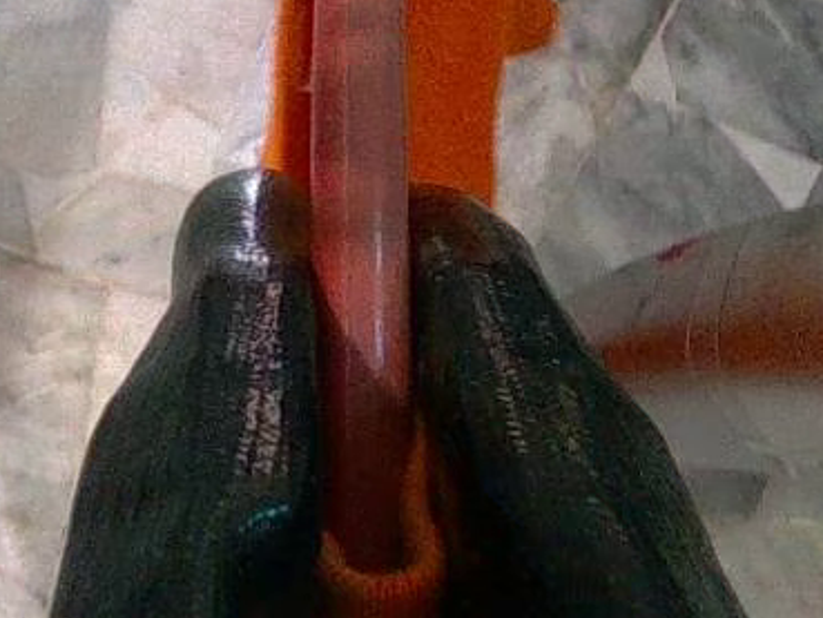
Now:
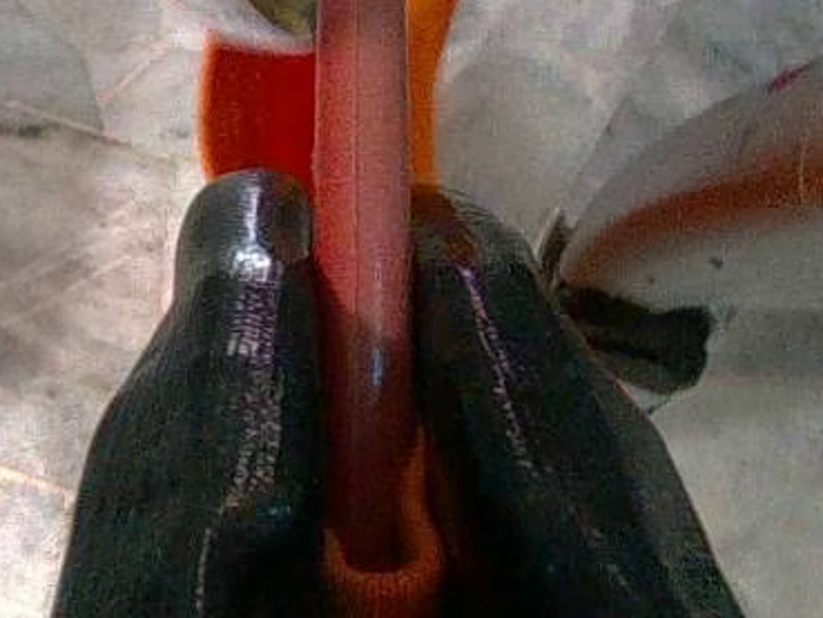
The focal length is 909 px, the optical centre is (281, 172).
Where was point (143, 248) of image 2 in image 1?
[72, 376]
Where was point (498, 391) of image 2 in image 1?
on the gripper
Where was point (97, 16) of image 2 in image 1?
[35, 140]
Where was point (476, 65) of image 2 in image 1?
hidden
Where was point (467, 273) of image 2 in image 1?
on the gripper
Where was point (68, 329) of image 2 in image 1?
out of view
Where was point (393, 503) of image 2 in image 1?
on the gripper
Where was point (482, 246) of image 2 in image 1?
on the gripper
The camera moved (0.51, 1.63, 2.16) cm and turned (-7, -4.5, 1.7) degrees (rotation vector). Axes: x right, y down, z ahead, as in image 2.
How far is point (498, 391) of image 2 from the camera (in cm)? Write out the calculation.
Same point in image 1: it moves with the camera, so can't triangulate
Estimated depth: about 6.3 cm
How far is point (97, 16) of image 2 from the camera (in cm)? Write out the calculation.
Same point in image 1: (35, 140)
Lens distortion: small
Corrected for the turn = (35, 140) rotated by (7, 4.5, -1.7) degrees = (105, 36)
Disparity in y = 36 - 16 = 20 px
Pixels from centre = 36 - 172 = -136 px
Depth = (focal length * move down - pixels from centre * move ahead) / disparity = (909 * 1.63 - (-136) * 2.16) / 20 = (1481.67 - (-293.76)) / 20 = 1775.43 / 20 = 88.8 cm
